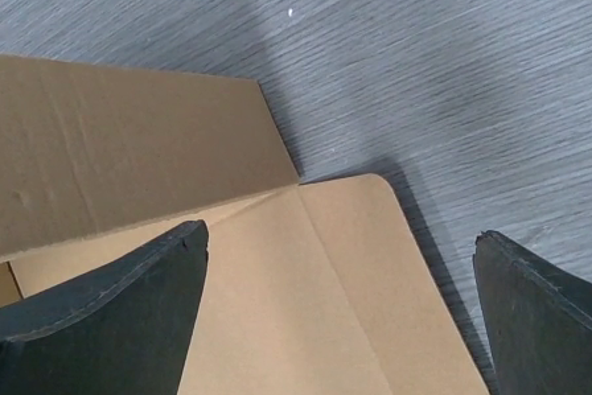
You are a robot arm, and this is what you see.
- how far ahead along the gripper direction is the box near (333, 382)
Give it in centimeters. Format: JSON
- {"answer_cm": 1.7}
